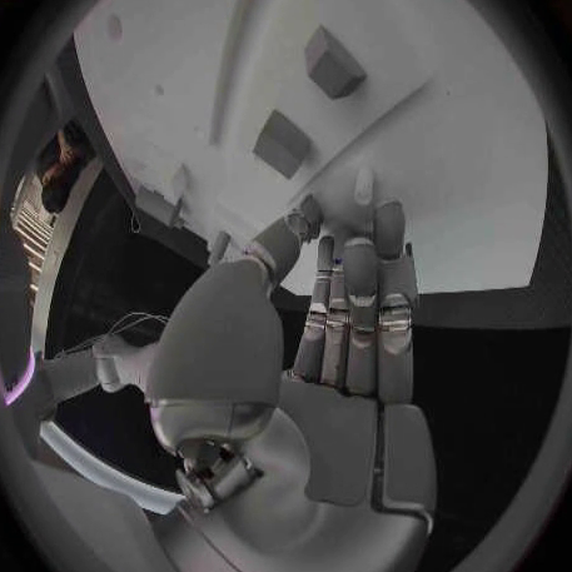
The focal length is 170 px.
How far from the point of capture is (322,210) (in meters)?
0.119

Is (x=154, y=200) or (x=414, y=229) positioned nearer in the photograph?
(x=414, y=229)

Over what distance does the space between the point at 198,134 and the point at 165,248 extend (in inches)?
25.15

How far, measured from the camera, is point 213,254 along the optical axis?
18.4 cm

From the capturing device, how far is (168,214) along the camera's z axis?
0.176 m

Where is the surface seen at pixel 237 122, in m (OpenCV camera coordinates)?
(-0.029, -0.078, 0.080)

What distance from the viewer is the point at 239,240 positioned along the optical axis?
0.195 m

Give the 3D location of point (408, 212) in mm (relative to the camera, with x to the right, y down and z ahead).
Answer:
(78, -38, 87)

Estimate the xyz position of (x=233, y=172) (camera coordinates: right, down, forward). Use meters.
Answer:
(-0.041, -0.070, 0.115)

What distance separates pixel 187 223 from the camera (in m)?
0.252

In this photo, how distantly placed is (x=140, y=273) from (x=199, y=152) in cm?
65.3

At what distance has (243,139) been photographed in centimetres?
8.4

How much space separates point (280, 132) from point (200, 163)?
0.095 metres

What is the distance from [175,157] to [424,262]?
0.758 feet

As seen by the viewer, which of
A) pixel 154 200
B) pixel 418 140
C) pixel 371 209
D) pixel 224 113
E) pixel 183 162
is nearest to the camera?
pixel 418 140

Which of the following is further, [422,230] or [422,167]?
[422,230]

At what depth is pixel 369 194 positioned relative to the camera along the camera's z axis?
7.3 cm

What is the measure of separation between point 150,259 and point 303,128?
713 mm

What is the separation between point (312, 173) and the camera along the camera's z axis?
0.285ft

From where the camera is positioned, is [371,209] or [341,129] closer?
[341,129]

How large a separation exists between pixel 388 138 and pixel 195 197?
191mm

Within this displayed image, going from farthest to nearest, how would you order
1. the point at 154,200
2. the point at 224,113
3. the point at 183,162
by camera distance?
the point at 154,200, the point at 183,162, the point at 224,113

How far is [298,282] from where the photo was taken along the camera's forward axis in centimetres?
28.3
